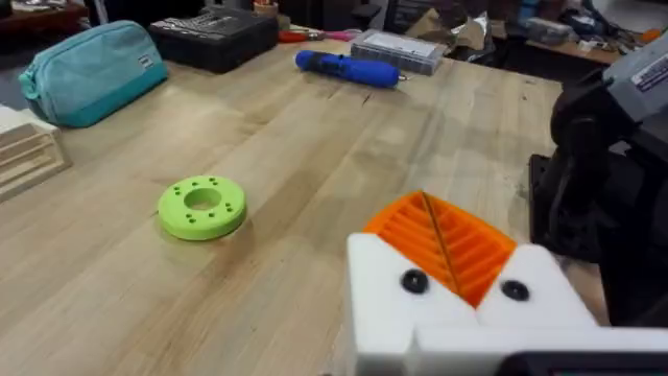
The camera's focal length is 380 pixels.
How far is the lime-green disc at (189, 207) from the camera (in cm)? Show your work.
Physical size ≈ 8.6 cm
Endpoints: (158, 207), (244, 207)
Apparent size = 244 − 158 = 86 px
Depth = focal length × physical size ÷ apparent size = 380 × 8.6 ÷ 86 = 38.0 cm
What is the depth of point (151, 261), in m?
0.353
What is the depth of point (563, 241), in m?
0.407
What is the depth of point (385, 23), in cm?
180.6
